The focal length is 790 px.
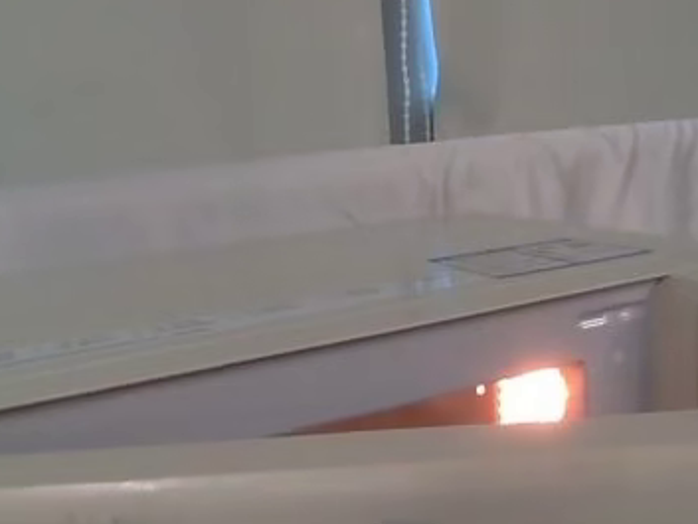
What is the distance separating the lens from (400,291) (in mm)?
333

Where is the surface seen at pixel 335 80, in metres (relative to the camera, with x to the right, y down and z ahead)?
(-0.015, -0.204, 0.880)

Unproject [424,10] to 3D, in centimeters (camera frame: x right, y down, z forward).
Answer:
(8.7, -29.0, 90.8)

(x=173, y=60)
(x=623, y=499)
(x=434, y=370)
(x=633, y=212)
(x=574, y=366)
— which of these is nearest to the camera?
(x=623, y=499)

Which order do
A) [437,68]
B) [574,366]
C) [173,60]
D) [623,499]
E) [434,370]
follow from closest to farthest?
[623,499]
[434,370]
[574,366]
[173,60]
[437,68]

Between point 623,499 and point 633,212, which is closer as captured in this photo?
point 623,499

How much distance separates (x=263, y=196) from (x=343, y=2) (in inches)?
14.14

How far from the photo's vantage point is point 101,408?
0.230m

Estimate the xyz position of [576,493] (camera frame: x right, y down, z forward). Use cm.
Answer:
(4.9, 5.0, 16.7)

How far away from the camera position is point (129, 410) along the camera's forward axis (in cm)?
23.2

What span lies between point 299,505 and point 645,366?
0.194 m

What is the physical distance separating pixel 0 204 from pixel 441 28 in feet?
1.875

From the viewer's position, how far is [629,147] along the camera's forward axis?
74.4cm

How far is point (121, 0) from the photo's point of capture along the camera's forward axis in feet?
2.600

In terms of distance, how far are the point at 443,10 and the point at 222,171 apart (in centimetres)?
44.4

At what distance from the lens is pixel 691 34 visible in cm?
105.4

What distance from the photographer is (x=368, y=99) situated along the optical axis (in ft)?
2.945

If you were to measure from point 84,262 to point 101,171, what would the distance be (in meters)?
0.270

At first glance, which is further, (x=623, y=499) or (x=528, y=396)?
(x=528, y=396)

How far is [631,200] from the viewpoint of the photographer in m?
0.747

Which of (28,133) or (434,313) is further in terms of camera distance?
(28,133)

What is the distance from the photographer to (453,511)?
0.168 metres

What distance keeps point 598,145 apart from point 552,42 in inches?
11.94
